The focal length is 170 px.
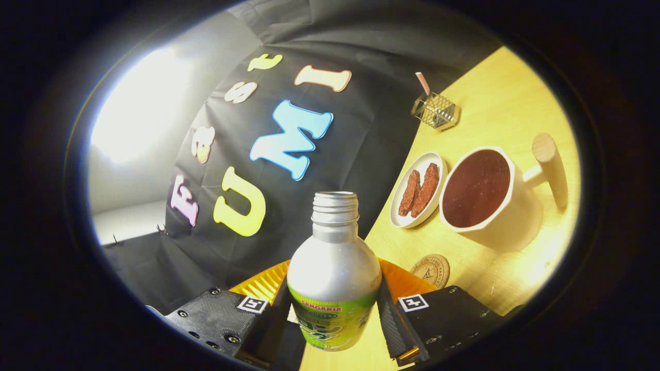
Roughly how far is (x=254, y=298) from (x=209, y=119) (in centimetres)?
113.8

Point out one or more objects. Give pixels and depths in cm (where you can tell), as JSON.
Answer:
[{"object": "uncapped aluminium bottle", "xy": [333, 268], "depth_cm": 8.8}, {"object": "filled cup", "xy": [487, 198]}]

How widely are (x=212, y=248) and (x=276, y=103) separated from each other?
942 millimetres

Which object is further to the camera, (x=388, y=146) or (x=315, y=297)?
(x=388, y=146)

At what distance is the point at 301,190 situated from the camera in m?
0.660

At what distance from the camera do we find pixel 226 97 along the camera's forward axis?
0.718m

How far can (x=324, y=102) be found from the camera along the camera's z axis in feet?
2.144

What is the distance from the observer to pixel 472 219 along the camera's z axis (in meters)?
0.126

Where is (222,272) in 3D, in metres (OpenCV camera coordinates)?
(-0.643, 0.526, 0.703)

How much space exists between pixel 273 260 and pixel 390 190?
24.16 inches

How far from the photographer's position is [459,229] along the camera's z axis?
0.276ft

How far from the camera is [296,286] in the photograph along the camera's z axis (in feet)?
0.294

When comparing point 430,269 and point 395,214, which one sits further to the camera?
point 395,214

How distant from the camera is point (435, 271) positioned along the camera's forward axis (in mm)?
171

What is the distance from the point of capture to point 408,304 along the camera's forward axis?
6.0 centimetres

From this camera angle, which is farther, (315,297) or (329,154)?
(329,154)

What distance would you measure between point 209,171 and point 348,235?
924 millimetres

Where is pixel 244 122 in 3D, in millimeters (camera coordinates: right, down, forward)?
(-450, -400, 690)
